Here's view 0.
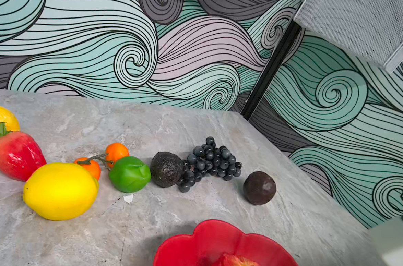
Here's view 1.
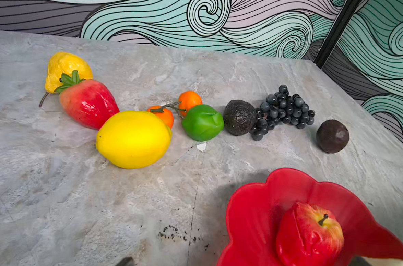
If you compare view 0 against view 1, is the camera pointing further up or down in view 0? up
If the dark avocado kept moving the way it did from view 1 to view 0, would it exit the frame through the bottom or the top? the bottom
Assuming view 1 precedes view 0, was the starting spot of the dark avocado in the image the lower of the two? no
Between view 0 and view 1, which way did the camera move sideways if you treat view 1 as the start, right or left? right
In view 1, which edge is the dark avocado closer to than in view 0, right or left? right
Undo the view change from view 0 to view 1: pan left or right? right
